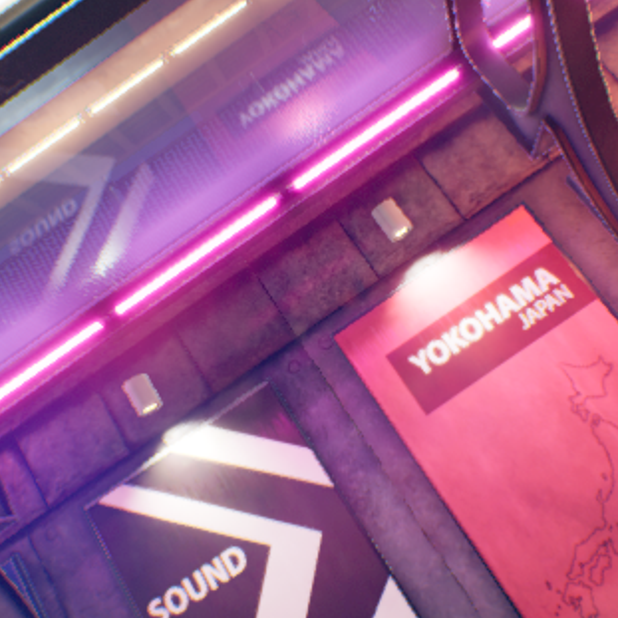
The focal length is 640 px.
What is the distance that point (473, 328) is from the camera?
7.05 meters

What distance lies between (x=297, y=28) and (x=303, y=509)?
1684 cm

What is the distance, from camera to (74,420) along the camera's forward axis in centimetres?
791

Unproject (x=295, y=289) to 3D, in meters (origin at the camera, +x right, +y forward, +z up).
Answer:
(-0.16, 7.66, 0.24)

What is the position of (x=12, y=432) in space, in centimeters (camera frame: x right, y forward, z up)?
(-364, 794, -151)

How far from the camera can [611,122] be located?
534cm

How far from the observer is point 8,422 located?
25.9ft

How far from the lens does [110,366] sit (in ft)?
26.0

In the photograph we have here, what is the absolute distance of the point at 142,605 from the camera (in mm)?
7217

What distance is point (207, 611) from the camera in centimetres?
706

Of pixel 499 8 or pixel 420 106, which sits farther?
pixel 499 8

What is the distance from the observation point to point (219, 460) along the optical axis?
7348 mm

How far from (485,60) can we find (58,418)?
21.2 ft

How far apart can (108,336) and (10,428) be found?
213 cm

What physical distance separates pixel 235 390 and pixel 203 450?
2.53 feet

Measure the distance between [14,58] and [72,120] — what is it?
12391mm

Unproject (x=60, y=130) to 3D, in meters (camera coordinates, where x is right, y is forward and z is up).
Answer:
(-6.00, 15.52, 4.34)

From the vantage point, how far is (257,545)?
7.09 meters

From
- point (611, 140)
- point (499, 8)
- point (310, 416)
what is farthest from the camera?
point (499, 8)

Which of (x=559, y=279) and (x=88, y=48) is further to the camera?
(x=88, y=48)

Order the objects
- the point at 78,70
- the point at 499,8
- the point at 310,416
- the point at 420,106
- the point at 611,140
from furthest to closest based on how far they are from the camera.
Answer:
the point at 78,70
the point at 499,8
the point at 310,416
the point at 420,106
the point at 611,140

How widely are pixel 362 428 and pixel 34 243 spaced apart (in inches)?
216

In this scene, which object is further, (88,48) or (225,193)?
(88,48)
